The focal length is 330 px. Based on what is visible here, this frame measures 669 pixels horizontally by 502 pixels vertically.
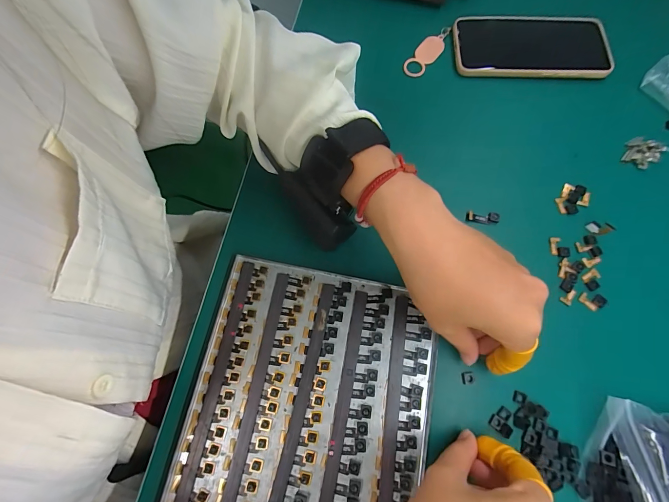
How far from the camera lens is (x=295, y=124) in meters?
0.22

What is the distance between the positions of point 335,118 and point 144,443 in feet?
1.01

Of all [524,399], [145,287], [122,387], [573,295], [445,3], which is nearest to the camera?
[122,387]

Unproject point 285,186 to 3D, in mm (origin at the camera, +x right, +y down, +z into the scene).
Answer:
(-41, -54, 280)

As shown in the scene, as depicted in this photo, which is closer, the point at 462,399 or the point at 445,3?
the point at 462,399

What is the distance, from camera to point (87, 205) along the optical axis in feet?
0.59

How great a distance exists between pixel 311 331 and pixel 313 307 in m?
0.02

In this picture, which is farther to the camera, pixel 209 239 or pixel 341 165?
pixel 209 239

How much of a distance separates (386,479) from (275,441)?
0.283 ft

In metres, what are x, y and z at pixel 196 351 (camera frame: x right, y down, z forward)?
(-0.125, 0.091, 0.302)

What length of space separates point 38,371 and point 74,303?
0.112ft

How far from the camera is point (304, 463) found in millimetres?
246

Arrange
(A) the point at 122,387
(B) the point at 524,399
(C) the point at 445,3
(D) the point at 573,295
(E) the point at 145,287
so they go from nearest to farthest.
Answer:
(A) the point at 122,387 → (E) the point at 145,287 → (B) the point at 524,399 → (D) the point at 573,295 → (C) the point at 445,3

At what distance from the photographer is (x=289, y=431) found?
0.25m

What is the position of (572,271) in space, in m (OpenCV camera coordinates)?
(0.210, 0.018, 0.293)

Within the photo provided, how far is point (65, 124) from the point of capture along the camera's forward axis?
0.19 metres

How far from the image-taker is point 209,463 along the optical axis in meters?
0.25

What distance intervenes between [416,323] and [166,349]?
226mm

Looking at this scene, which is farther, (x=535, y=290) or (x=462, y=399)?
(x=462, y=399)

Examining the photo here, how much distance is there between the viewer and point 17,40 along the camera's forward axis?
0.521 feet

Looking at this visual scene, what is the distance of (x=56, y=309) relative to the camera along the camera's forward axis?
16.4 centimetres

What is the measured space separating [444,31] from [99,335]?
1.397 feet

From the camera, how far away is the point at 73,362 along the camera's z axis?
0.17 m
